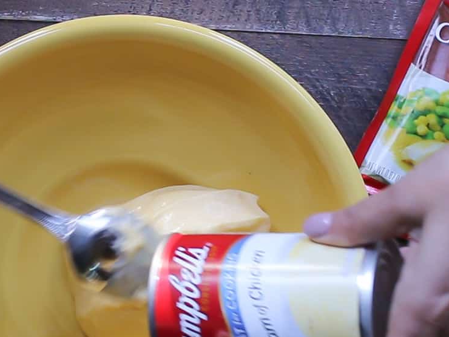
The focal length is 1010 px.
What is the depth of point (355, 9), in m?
0.59
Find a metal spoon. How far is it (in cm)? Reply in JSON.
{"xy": [88, 240], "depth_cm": 50.3}
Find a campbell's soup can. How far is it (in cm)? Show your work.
Pixel: (269, 305)
Opposite edges: (150, 305), (388, 305)
Span in the image = 388 - 150 = 238 px
True span ≈ 10.1 cm
Depth = focal length * true span / span in the image = 1010 * 10.1 / 238 = 42.9 cm
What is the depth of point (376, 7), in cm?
59.6
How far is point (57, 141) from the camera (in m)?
0.58
